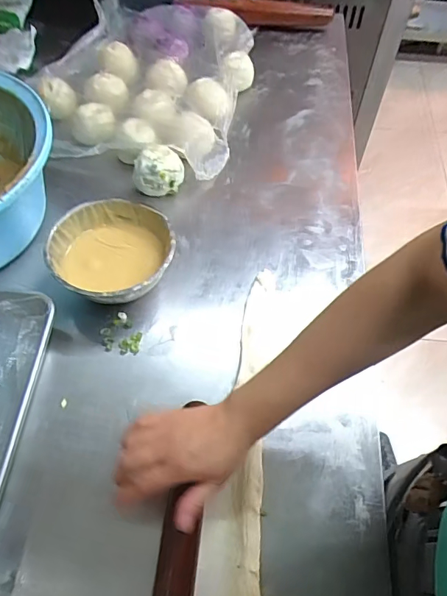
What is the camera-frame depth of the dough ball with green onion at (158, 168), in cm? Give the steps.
Opposite edges: (157, 144), (157, 197)
Physical size parallel to the image plane ≈ 8.6 cm
Size in the image = 197 - 144 = 53 px
Focal length ≈ 440 px
Depth = focal length · physical size / size in the image = 440 · 8.6 / 53 = 71.4 cm
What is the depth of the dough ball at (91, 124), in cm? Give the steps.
Opposite edges: (71, 123), (115, 123)
Physical size parallel to the image plane ≈ 7.7 cm
Size in the image = 115 - 71 = 44 px
Depth = focal length · physical size / size in the image = 440 · 7.7 / 44 = 77.0 cm
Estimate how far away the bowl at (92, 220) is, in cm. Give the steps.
Opposite edges: (44, 251), (175, 251)
Physical size parallel to the image plane ≈ 18.0 cm
Size in the image = 175 - 44 = 131 px
Depth = focal length · physical size / size in the image = 440 · 18.0 / 131 = 60.5 cm
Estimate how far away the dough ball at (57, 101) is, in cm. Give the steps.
Opposite edges: (57, 77), (58, 120)
Physical size parallel to the image plane ≈ 8.1 cm
Size in the image = √((58 - 57)² + (120 - 77)²) = 43 px
Depth = focal length · physical size / size in the image = 440 · 8.1 / 43 = 82.9 cm
